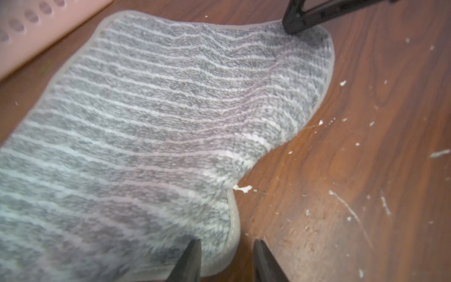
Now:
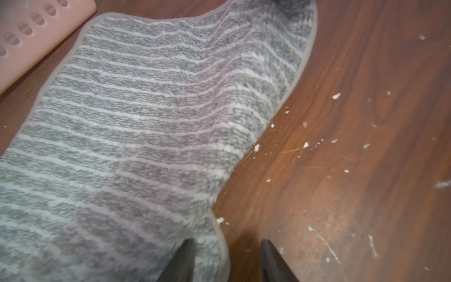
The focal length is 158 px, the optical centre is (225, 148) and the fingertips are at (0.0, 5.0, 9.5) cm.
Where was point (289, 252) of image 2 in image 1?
[314, 213]
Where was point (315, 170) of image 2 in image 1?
[330, 143]
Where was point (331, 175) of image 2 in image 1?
[345, 147]
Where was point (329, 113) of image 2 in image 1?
[338, 97]
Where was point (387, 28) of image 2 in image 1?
[379, 31]
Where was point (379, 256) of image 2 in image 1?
[391, 213]
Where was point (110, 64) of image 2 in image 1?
[129, 60]
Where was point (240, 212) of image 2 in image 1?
[266, 180]
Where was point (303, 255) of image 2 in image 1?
[327, 216]
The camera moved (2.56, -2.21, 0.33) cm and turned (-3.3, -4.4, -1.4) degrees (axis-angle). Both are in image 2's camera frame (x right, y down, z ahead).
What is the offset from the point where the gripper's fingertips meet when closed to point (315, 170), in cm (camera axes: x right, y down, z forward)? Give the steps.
In image 1: (330, 143)
Lens distortion: small
Corrected for the turn = (330, 143) rotated by (3.3, 4.4, 1.4) degrees = (349, 136)
Shift in x = 349 - 315 = 34 px
Pixels from centre = 349 - 225 = 124 px
Depth = (focal length × move right - pixels from centre × move ahead) / shift = (158 × 2.56 - 124 × 0.33) / 34 = (404.48 - 40.92) / 34 = 363.56 / 34 = 10.7 cm
Right of the camera ≈ 6.1 cm
Down from the camera ≈ 1.3 cm
Offset = (right, down, depth) - fingertips = (6.1, 1.3, 10.7) - (0.0, 5.0, 9.5) = (6.1, -3.7, 1.2) cm
Would the fingertips close on that exact spot? no
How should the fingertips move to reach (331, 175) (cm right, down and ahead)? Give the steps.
In image 1: (345, 147)
Lens distortion: small
Corrected for the turn = (345, 147) rotated by (3.3, 4.4, 1.4) degrees = (366, 141)
Shift in x = 366 - 331 = 35 px
Pixels from centre = 366 - 225 = 141 px
Depth = (focal length × move right - pixels from centre × move ahead) / shift = (158 × 2.56 - 141 × 0.33) / 35 = (404.48 - 46.53) / 35 = 357.95 / 35 = 10.2 cm
Right of the camera ≈ 6.9 cm
Down from the camera ≈ 1.6 cm
Offset = (right, down, depth) - fingertips = (6.9, 1.6, 10.2) - (0.0, 5.0, 9.5) = (6.9, -3.4, 0.7) cm
Would the fingertips close on that exact spot? no
